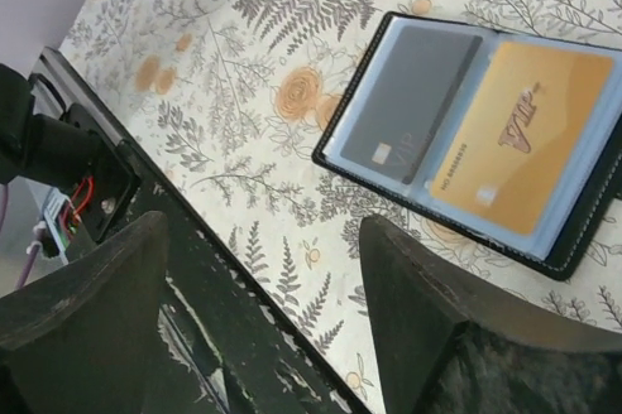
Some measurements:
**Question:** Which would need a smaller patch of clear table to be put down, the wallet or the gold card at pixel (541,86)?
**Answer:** the gold card

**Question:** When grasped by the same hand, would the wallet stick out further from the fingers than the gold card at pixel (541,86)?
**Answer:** yes

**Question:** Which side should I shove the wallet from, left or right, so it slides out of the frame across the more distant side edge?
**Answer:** right

